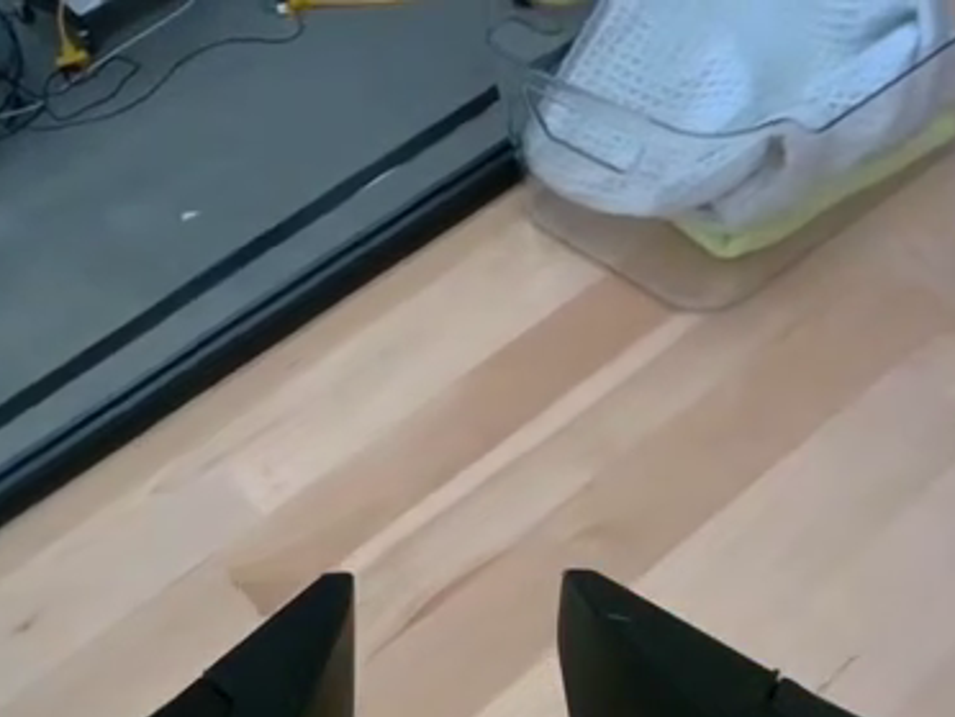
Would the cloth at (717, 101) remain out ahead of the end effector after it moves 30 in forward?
no
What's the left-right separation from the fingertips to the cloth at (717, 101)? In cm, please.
right: 17.0 cm
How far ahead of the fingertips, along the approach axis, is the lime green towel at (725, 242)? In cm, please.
33.9 cm
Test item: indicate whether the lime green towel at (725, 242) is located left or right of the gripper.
right
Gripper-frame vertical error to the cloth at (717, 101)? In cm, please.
up: 9.0 cm
